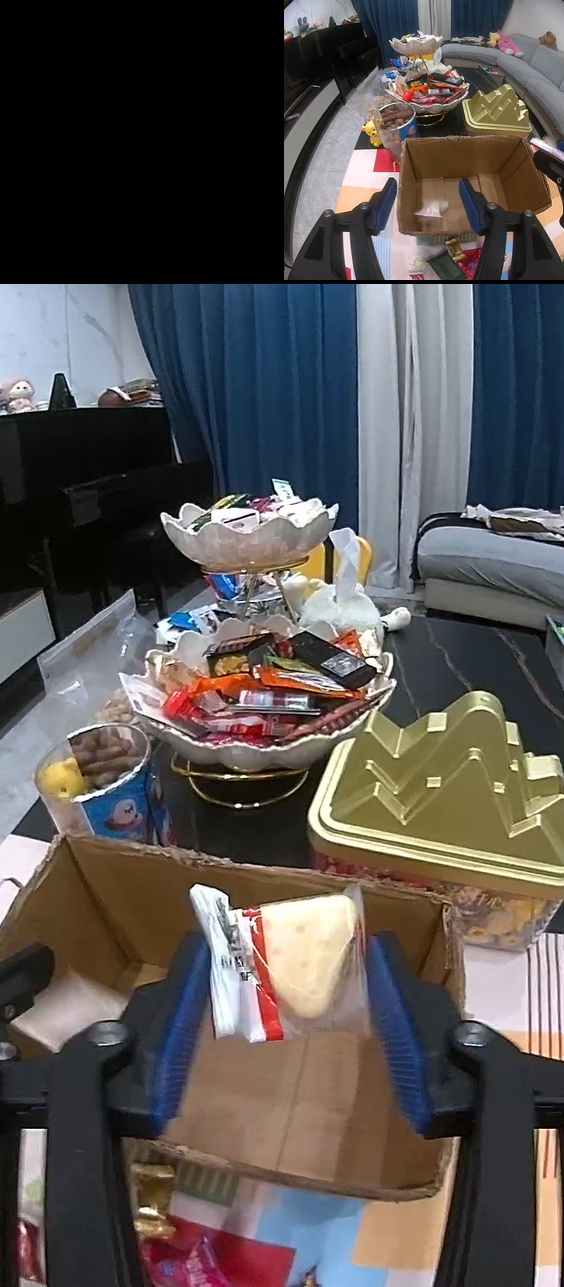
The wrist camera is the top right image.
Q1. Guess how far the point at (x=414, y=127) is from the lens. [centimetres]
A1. around 28.7 centimetres

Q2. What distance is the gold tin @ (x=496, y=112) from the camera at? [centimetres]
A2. around 28.7 centimetres

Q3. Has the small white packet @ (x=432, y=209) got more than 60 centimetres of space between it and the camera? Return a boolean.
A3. false

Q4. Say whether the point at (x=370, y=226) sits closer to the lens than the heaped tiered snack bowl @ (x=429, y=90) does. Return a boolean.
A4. true

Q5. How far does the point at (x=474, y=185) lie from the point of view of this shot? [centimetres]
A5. around 29.7 centimetres

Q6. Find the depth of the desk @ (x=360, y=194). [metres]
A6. around 0.309 metres

